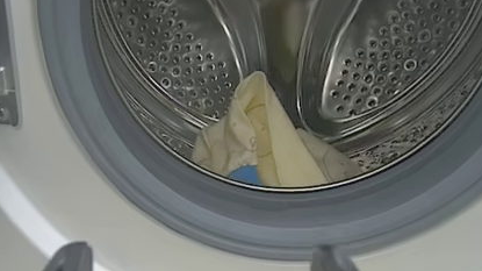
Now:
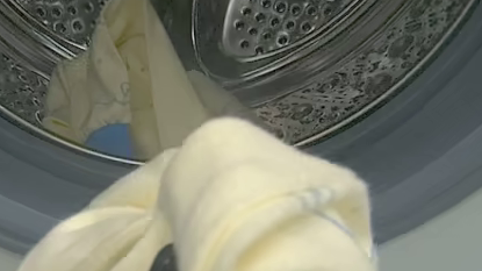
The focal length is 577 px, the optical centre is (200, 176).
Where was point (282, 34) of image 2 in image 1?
[371, 98]
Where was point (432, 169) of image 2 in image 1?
[459, 174]
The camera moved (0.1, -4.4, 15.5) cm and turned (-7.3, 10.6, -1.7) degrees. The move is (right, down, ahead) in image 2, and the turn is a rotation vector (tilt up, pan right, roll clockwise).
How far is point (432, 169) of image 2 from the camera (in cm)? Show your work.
Same point in image 1: (459, 174)
Lens distortion: small
Corrected for the turn = (459, 174) rotated by (7.3, -10.6, 1.7) degrees = (342, 108)
Parallax in x = 342 − 432 = -90 px
Pixels from centre = 342 − 200 = 142 px
Depth = (focal length × move right − pixels from centre × move ahead) ÷ parallax = (577 × 0.1 − 142 × 15.5) ÷ (-90) = (57.7 − 2201) ÷ (-90) = -2143.3 ÷ (-90) = 23.8 cm
